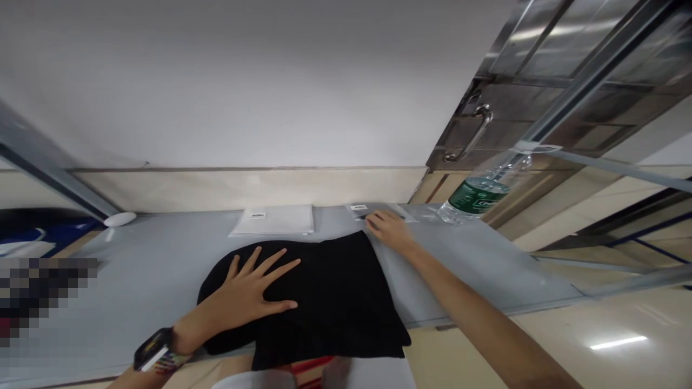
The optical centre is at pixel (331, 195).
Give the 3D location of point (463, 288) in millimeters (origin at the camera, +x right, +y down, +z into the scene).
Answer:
(241, 227, 312)

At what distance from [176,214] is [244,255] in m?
0.34

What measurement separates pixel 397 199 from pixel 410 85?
43.1cm

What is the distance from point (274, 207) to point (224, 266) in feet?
0.78

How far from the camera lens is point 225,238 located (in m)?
0.45

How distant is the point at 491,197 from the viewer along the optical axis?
44.3cm

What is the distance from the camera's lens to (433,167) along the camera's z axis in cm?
86.9

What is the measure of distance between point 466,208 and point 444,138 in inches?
14.85

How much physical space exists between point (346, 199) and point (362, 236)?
18.4 centimetres

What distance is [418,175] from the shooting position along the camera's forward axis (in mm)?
525

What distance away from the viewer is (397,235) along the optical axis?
1.313ft

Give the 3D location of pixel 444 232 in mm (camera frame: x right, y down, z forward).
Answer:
(335, 147, 508)

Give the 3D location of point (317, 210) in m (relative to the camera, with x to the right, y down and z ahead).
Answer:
(-0.051, 0.069, 0.572)

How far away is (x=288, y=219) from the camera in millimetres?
501

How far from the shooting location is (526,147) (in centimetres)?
36.4

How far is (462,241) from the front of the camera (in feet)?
1.60

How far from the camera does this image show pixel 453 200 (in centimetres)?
50.7
